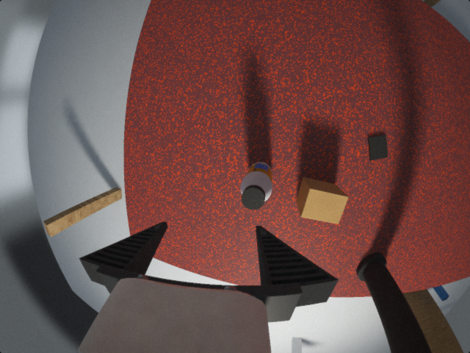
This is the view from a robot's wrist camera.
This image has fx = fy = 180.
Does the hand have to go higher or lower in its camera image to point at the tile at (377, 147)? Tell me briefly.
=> Go up to aim at the tile at (377, 147).
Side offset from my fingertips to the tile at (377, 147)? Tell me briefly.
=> About 30.4 cm right, I think.
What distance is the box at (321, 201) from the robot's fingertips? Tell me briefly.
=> About 21.9 cm straight-line.
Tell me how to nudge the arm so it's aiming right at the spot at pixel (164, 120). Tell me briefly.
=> Go 14.6 cm left and 8.0 cm up.
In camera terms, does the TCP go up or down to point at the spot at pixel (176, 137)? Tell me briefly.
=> It has to go up to point at the spot at pixel (176, 137).
